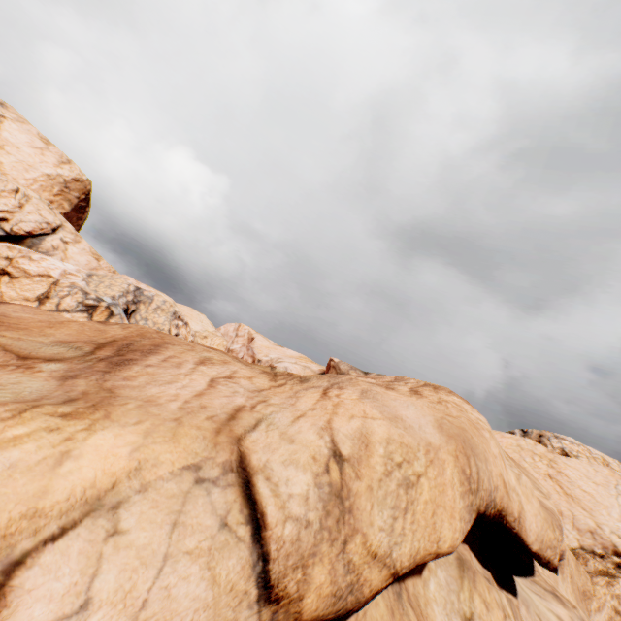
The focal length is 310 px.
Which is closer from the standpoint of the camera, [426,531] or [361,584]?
[361,584]

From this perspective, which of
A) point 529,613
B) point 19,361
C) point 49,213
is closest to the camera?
point 19,361

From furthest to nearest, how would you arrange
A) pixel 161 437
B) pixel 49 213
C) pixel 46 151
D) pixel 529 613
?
pixel 46 151 > pixel 49 213 > pixel 529 613 > pixel 161 437

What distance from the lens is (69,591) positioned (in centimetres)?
247

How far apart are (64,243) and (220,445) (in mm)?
39705

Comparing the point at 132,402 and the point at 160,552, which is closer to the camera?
the point at 160,552

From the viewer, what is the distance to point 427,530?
4.56 m

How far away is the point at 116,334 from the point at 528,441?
35.6m

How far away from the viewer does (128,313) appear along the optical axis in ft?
109

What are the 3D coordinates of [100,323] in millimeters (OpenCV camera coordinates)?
(-4717, 294, 6973)

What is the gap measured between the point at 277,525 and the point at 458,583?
399cm

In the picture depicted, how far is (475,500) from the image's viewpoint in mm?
5512

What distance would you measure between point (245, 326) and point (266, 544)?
52005mm

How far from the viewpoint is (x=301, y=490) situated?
408cm

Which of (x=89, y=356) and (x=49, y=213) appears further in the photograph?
(x=49, y=213)

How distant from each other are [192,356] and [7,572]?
14.8ft

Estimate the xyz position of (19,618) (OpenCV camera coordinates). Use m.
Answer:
(-2.11, 2.23, 2.25)

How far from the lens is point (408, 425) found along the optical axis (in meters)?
5.80

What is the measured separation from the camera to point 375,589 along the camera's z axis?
3967 millimetres

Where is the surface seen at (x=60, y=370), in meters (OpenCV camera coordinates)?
(-3.55, 0.85, 4.41)

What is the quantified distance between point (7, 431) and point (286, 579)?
3.17 m

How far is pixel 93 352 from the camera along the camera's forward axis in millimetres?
5648

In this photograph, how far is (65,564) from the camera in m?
2.50
